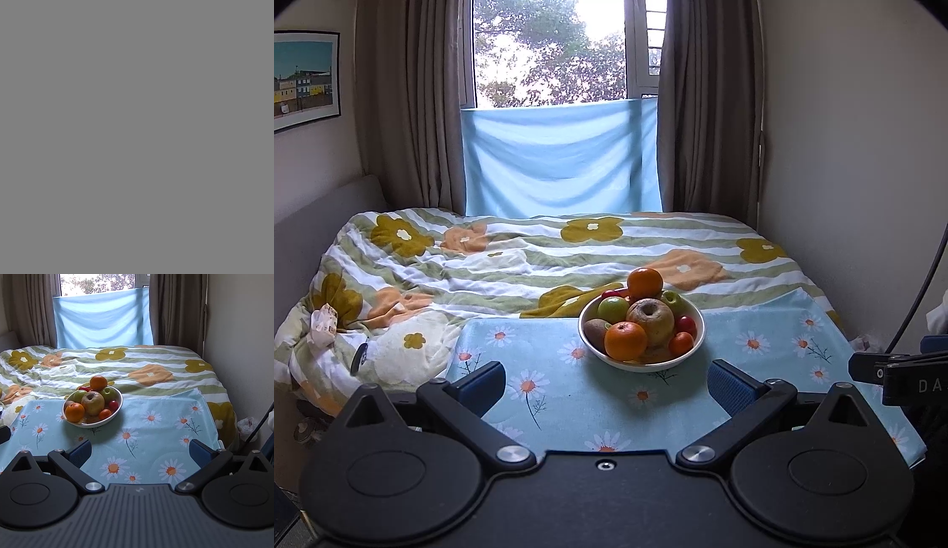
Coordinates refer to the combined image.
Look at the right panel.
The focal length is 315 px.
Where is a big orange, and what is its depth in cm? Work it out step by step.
Location: (645, 283)
Edge pixels: (627, 285), (663, 280)
Apparent size = √((663 - 627)² + (285 - 280)²) = 36 px
Real size ≈ 6.0 cm
Depth = focal length × real size / apparent size = 315 × 6.0 / 36 = 52.5 cm
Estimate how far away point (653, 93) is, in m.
1.43
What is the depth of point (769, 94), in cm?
115.6
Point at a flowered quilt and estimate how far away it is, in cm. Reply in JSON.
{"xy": [510, 261], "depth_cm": 111.1}
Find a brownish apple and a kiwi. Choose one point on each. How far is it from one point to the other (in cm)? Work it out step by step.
Brownish apple: pixel (651, 318), depth ≈ 43.7 cm
Kiwi: pixel (595, 330), depth ≈ 45.0 cm
Gap in the image plane ≈ 8.1 cm
Depth gap = 45.0 - 43.7 = 1.3 cm
Distance = √(gap in the image plane² + depth gap²) = √(8.1² + 1.3²) = 8.2 cm
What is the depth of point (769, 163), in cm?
131.7
